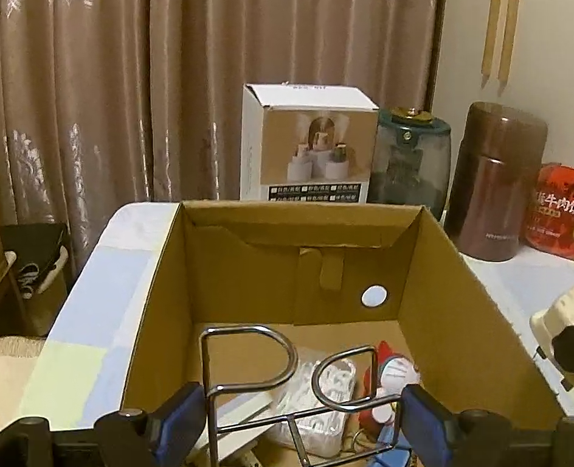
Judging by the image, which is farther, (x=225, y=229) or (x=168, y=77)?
(x=168, y=77)

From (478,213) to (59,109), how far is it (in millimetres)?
1362

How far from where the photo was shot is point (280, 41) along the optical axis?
130.9 centimetres

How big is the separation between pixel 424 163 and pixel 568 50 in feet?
1.556

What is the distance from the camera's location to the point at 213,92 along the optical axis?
4.423 ft

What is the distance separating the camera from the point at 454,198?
580mm

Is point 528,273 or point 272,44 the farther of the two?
point 272,44

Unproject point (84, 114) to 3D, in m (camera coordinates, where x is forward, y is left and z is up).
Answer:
(1.371, 0.669, 0.406)

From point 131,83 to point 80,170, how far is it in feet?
1.196

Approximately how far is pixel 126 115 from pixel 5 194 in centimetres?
57.6

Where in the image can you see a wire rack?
[293, 439]

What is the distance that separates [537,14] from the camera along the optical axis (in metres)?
0.763

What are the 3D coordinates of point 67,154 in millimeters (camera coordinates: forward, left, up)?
(1438, 761, 289)

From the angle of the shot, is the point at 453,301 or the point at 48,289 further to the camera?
the point at 48,289

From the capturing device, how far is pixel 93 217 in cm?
154.3

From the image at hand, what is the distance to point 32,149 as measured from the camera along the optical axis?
140.4 cm

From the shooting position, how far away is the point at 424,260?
381 millimetres

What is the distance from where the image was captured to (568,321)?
15.9 cm

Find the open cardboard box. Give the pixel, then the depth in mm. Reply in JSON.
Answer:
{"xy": [292, 285], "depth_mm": 414}
